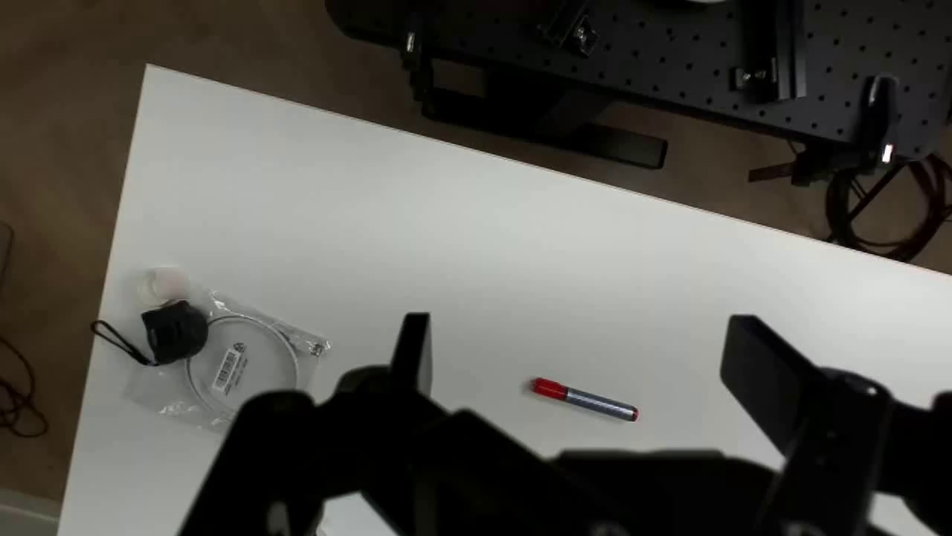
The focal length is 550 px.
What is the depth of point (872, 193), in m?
1.44
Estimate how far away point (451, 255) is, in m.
0.64
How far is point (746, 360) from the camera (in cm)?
14.9
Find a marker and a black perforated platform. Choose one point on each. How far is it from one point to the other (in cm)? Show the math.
Marker: pixel (547, 388), depth ≈ 63.6 cm
Black perforated platform: pixel (666, 56), depth ≈ 58.3 cm
Gap across the image ≈ 38.5 cm
Depth gap = 63.6 − 58.3 = 5.3 cm
Straight-line distance = √(gap across the image² + depth gap²) = √(38.5² + 5.3²) = 38.9 cm
